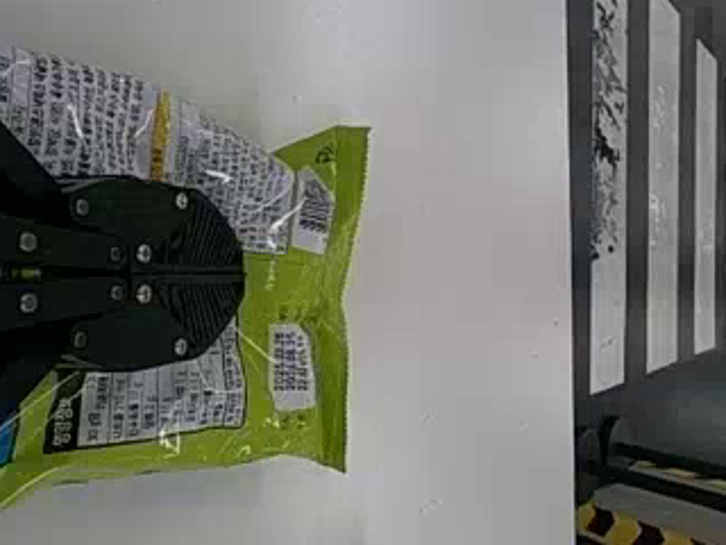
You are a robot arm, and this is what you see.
Q1. What's the depth to the spot at (470, 62)? Measure in meters.
A1. 0.37

Q2. depth of the spot at (591, 105)
Measure in meters.
A2. 2.17

Q3. Estimate how far from the lens the spot at (654, 101) is. Measure in meters.
A3. 2.72

Q4. closer to camera: the spot at (631, 496) or the spot at (618, 198)?
A4. spot at (631, 496)

Q5. Find the real distance, not the image one, between the spot at (470, 62) and the spot at (591, 105). Measure in meters.
A5. 2.12

Q6. Which of the spot at (134, 46) and the spot at (575, 337) is at the greater distance from the camera?
A6. spot at (575, 337)

